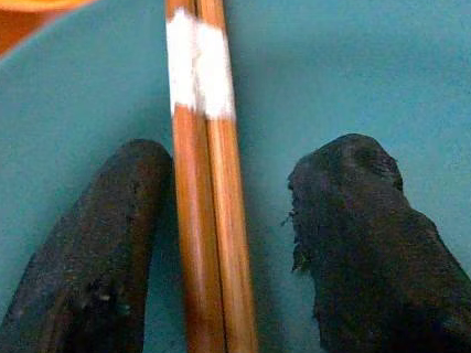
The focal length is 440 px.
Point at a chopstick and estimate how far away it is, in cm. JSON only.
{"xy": [197, 42], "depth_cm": 10.6}
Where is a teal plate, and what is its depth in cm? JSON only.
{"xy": [418, 51], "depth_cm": 12.1}
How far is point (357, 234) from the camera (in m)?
0.069
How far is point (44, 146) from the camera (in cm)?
9.5
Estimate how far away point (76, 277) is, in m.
0.060
